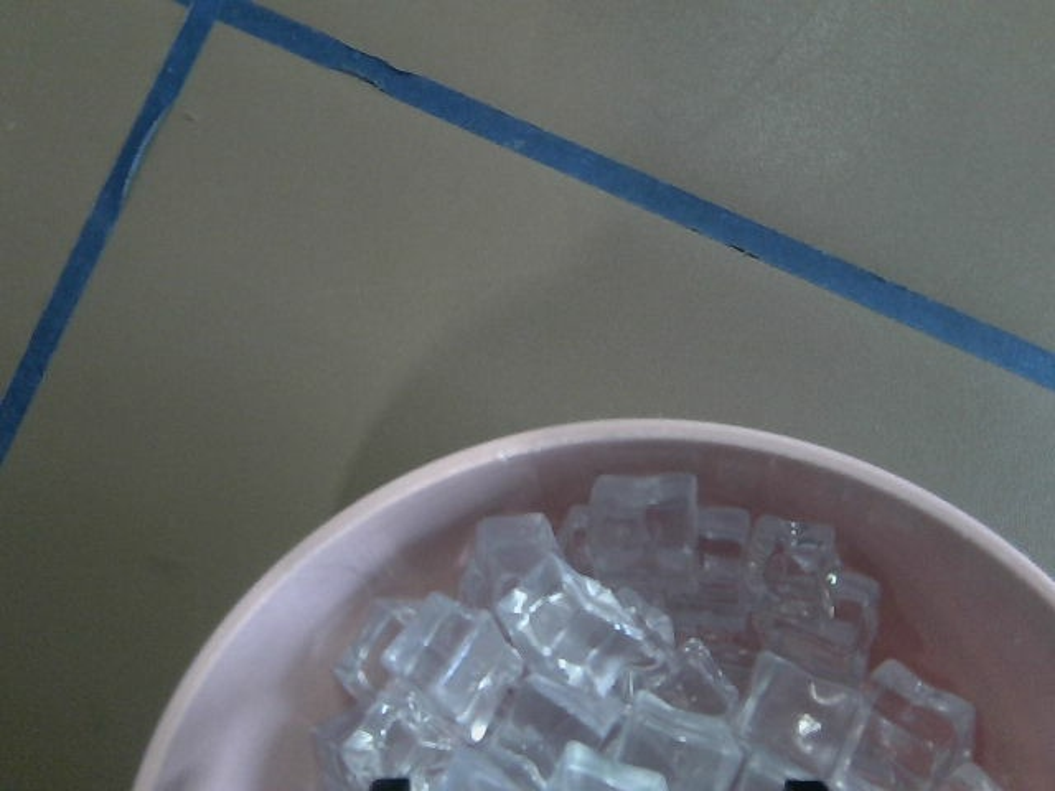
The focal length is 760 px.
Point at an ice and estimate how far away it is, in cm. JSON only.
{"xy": [452, 651], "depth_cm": 17.6}
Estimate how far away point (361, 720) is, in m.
0.18
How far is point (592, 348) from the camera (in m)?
0.24
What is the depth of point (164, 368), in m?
0.25
